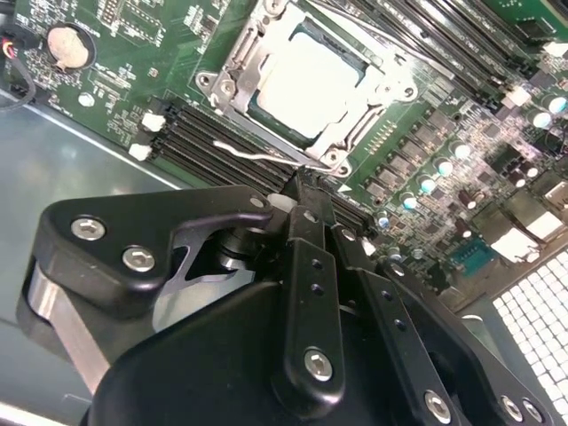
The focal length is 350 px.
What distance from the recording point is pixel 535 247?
20.1 cm

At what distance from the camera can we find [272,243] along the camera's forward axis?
11.3 centimetres

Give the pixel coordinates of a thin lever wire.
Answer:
(245, 155)

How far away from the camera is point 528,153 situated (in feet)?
0.659

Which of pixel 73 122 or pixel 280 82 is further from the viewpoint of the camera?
pixel 73 122

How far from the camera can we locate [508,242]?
7.89 inches

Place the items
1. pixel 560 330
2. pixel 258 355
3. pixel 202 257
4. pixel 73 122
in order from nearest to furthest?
pixel 258 355 → pixel 202 257 → pixel 560 330 → pixel 73 122

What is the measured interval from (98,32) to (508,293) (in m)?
0.270

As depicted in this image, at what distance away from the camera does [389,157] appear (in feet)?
0.673

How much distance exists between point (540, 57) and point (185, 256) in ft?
0.618

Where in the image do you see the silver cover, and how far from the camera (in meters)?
[232, 74], 0.182 meters

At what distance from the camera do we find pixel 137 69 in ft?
0.614

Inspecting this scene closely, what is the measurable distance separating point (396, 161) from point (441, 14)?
7.5 centimetres

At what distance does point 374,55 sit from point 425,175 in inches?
3.04

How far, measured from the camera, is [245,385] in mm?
60

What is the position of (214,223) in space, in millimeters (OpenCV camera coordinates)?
(-18, 3, 95)

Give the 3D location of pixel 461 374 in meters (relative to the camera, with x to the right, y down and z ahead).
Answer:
(0.045, 0.041, 0.088)

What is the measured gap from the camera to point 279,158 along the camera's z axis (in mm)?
209

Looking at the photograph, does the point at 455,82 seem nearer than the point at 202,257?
No

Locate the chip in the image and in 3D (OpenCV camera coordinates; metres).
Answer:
[306,84], at (0.012, -0.065, 0.180)
